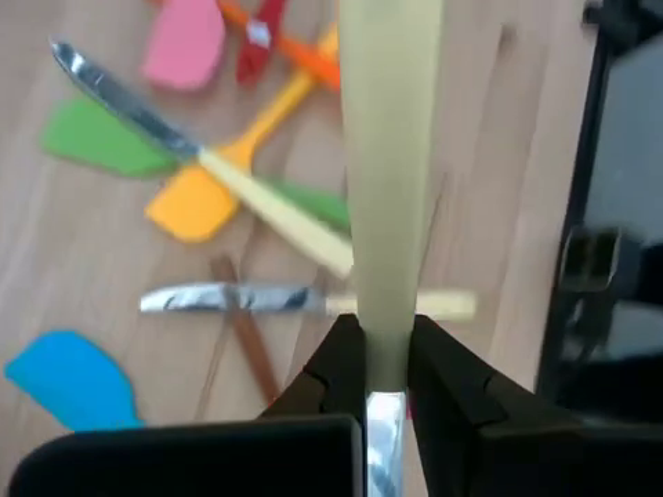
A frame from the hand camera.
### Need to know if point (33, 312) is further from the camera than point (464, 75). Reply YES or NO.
NO.

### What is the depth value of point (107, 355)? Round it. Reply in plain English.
Point (107, 355) has a depth from the camera of 24 cm.

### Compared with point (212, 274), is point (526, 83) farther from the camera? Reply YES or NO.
YES.

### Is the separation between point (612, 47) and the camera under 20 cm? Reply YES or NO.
NO.

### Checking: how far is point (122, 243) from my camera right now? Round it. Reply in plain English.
Point (122, 243) sits 25 cm from the camera.

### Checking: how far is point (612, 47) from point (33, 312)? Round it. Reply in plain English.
In the real scene, point (612, 47) and point (33, 312) are separated by 47 cm, point to point.

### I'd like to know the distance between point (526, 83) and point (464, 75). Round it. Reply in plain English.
Going straight from point (526, 83) to point (464, 75) covers 6 cm.

